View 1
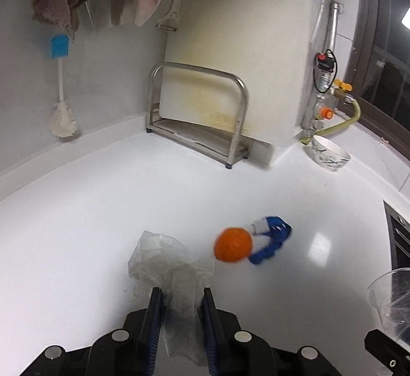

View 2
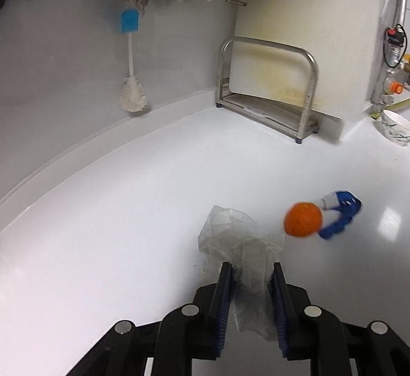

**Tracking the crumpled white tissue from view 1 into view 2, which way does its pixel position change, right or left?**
right

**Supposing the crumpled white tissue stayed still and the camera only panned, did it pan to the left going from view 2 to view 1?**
no

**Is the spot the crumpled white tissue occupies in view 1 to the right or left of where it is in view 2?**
left

